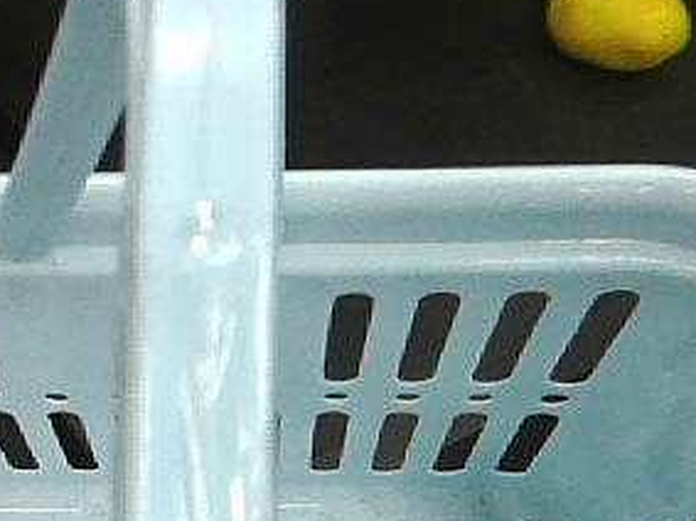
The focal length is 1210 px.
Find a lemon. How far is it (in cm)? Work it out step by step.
Location: (618, 20)
Endpoints: (547, 20), (689, 20)
Size in pixels = 689 - 547 = 142 px
Physical size ≈ 8.0 cm
Depth = focal length × physical size / size in pixels = 1210 × 8.0 / 142 = 68.2 cm
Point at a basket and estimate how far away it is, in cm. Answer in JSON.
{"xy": [586, 460], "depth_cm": 29.1}
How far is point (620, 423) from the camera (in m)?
0.270
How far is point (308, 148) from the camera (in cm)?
70.6
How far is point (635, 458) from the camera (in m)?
0.274
